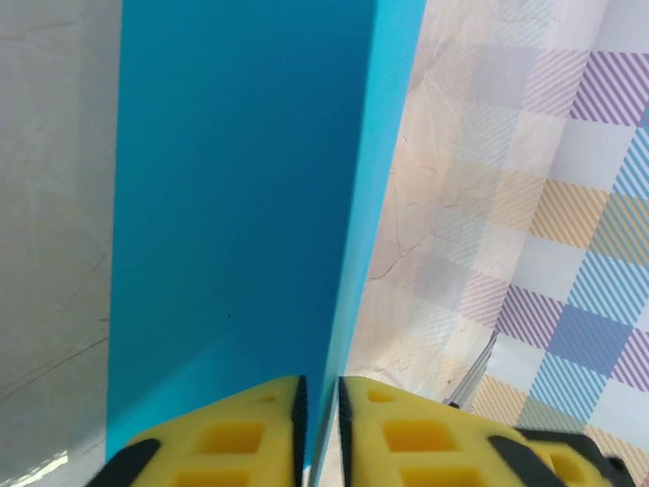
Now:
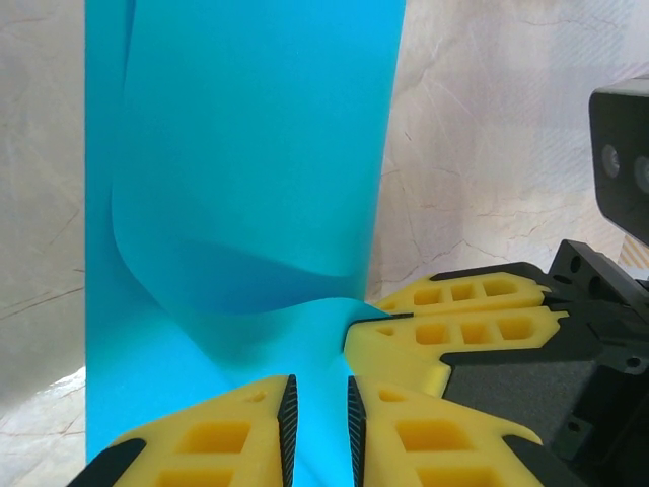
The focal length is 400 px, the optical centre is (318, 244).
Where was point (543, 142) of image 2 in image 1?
[498, 134]
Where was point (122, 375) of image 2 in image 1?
[142, 419]
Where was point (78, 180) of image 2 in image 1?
[106, 218]
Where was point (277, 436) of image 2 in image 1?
on the gripper
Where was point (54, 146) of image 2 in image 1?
[80, 182]
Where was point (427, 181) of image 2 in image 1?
[413, 180]
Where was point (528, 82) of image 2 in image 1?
[497, 78]
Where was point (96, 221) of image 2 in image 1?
[123, 263]
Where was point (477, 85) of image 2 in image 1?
[461, 83]
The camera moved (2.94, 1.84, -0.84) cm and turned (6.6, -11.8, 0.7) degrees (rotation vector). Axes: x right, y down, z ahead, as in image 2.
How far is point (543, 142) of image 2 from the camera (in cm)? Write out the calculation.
Same point in image 1: (498, 134)
Lens distortion: small
Corrected for the turn = (498, 134) rotated by (-6.6, 11.8, -0.7) degrees = (601, 169)
Parallax in x = 601 − 543 = 58 px
Pixels from centre = 601 − 318 = 283 px
Depth = (focal length × move right − pixels from centre × move ahead) ÷ parallax = (400 × 2.94 − 283 × (-0.84)) ÷ 58 = (1176 − (-237.72)) ÷ 58 = 1413.72 ÷ 58 = 24.4 cm
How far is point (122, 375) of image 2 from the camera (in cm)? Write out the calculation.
Same point in image 1: (142, 419)
Lens distortion: small
Corrected for the turn = (142, 419) rotated by (-6.6, 11.8, -0.7) degrees = (229, 465)
Parallax in x = 229 − 122 = 107 px
Pixels from centre = 229 − 318 = -89 px
Depth = (focal length × move right − pixels from centre × move ahead) ÷ parallax = (400 × 2.94 − (-89) × (-0.84)) ÷ 107 = (1176 − 74.76) ÷ 107 = 1101.24 ÷ 107 = 10.3 cm
